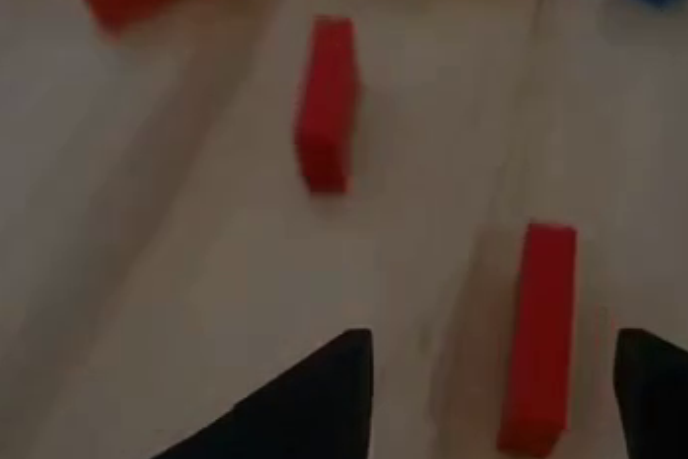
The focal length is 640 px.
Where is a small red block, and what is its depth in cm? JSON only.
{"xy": [536, 404], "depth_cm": 16.4}
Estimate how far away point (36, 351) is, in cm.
20.2
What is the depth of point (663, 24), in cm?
28.5
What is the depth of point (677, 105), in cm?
25.9
